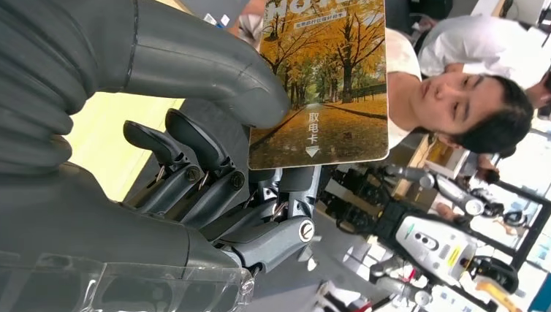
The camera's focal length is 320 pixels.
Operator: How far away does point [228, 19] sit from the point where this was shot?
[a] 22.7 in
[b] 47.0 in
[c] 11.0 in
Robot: a
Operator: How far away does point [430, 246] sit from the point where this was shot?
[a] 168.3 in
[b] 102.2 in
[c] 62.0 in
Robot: c
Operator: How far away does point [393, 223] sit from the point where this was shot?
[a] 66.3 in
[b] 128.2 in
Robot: a
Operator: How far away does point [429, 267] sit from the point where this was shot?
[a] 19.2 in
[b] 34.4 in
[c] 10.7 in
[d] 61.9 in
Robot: d
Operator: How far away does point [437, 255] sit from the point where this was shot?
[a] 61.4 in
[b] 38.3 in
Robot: a
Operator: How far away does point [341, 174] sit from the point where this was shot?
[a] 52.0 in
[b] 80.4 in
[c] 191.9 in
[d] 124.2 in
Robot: b
